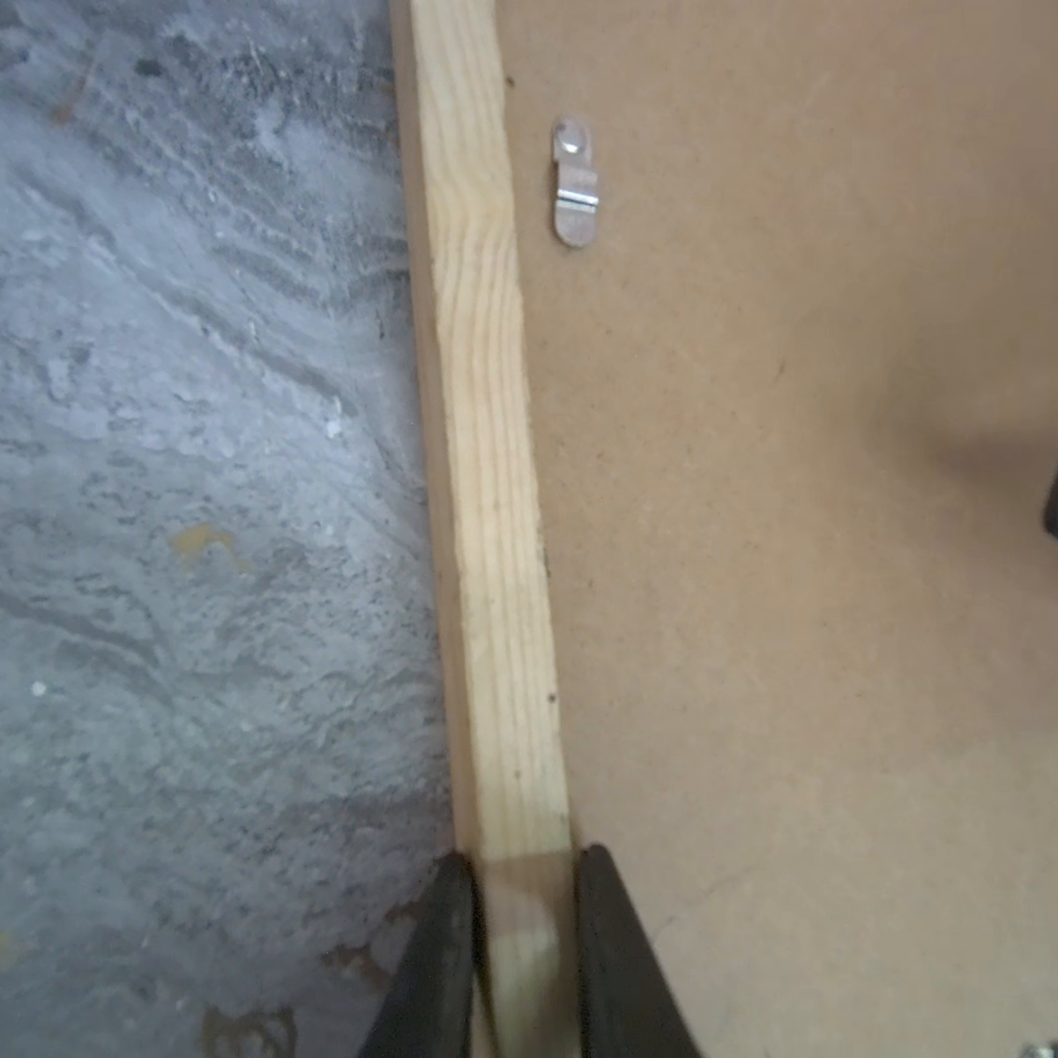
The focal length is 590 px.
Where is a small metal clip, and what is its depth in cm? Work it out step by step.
Position in the image: (573, 145)
Edge pixels: (575, 118), (577, 247)
Size in pixels = √((577 - 575)² + (247 - 118)²) = 129 px
Physical size ≈ 2.3 cm
Depth = focal length × physical size / size in pixels = 590 × 2.3 / 129 = 10.5 cm
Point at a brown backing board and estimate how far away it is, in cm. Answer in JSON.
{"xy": [967, 817], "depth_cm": 12.4}
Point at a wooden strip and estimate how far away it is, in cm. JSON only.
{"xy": [450, 82], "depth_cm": 9.1}
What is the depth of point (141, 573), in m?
0.093
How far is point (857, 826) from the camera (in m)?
0.116
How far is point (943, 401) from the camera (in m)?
0.129
